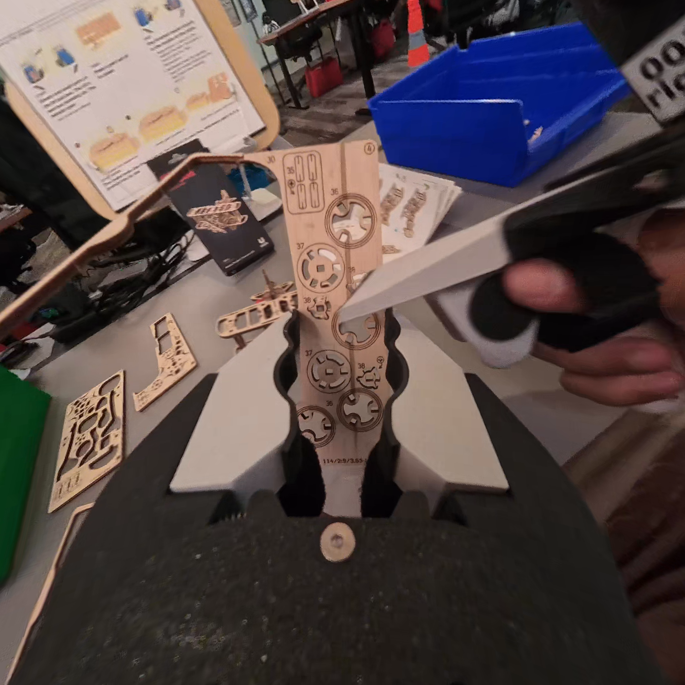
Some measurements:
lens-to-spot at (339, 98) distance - 347.0 centimetres.
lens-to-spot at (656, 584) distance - 16.4 centimetres.
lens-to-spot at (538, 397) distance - 22.2 centimetres.
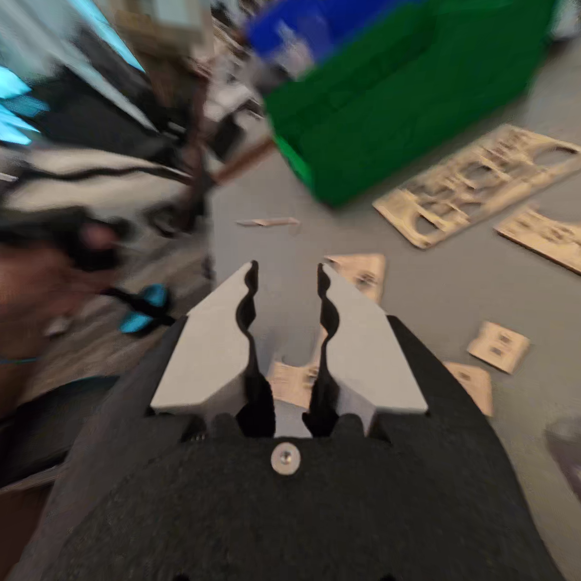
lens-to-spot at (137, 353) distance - 147.7 centimetres.
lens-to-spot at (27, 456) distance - 24.9 centimetres.
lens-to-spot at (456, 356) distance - 18.4 centimetres.
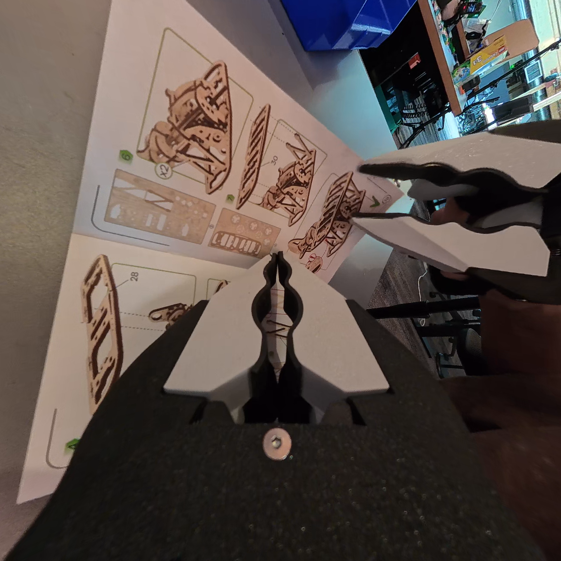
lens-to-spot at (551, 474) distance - 17.0 centimetres.
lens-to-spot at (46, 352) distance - 8.2 centimetres.
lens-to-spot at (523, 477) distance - 17.1 centimetres.
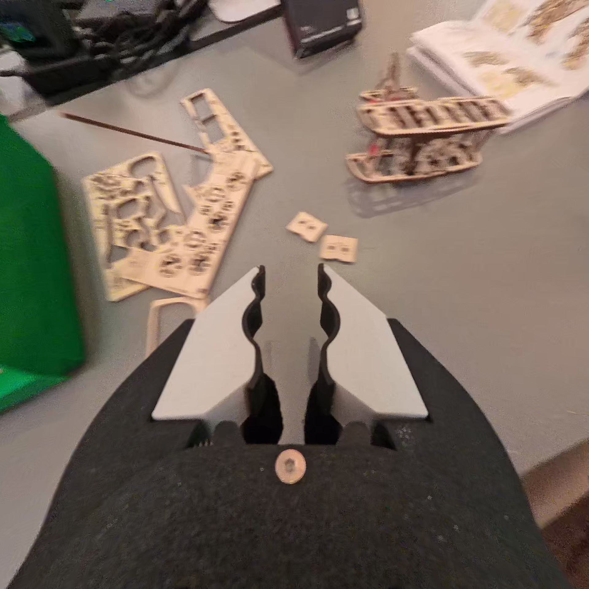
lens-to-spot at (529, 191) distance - 23.1 centimetres.
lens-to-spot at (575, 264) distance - 20.5 centimetres.
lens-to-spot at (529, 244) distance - 21.4 centimetres.
